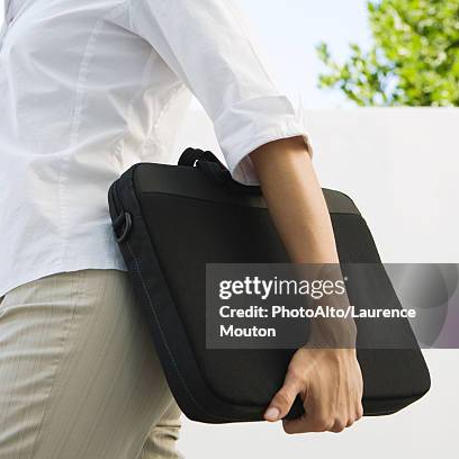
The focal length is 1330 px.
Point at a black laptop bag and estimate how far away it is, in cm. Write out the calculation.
Location: (234, 234)
Edge pixels: (113, 185), (394, 412)
Size in pixels = √((394 − 113)² + (412 − 185)²) = 361 px
True size ≈ 39.0 cm
Depth = focal length × true size / size in pixels = 1330 × 39.0 / 361 = 143.7 cm
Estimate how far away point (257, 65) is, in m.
1.423
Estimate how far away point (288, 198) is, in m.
1.401
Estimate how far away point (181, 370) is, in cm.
138.9
